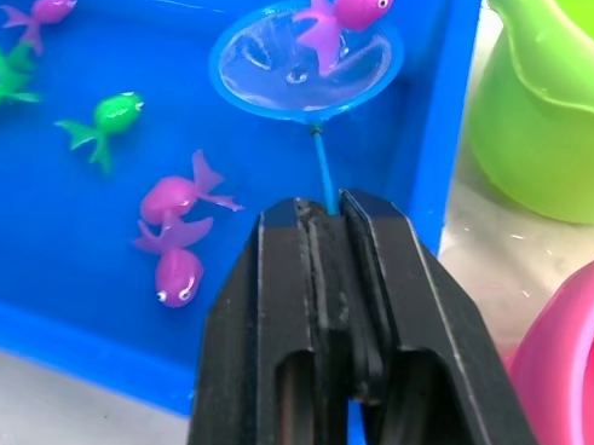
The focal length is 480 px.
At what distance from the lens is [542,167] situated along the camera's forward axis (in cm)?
18.9

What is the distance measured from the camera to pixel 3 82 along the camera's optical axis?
22.0 cm

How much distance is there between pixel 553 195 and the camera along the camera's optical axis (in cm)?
19.9

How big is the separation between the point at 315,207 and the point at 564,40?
120mm

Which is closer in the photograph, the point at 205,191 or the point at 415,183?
the point at 415,183

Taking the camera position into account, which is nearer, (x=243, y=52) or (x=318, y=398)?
(x=318, y=398)

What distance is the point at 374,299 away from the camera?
2.50 inches

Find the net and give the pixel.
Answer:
(303,63)

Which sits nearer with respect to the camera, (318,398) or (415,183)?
(318,398)

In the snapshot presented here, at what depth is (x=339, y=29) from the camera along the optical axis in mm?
187

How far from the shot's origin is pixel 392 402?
0.06 meters

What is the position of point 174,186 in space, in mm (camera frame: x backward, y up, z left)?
(-190, 14, 49)

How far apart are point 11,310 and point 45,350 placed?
16 mm

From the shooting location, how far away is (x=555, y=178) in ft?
0.62

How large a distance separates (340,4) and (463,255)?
0.12 metres

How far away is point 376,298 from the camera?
0.06 metres

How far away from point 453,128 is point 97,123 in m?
0.15

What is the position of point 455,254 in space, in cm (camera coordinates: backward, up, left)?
(-20.9, -1.4, -6.9)
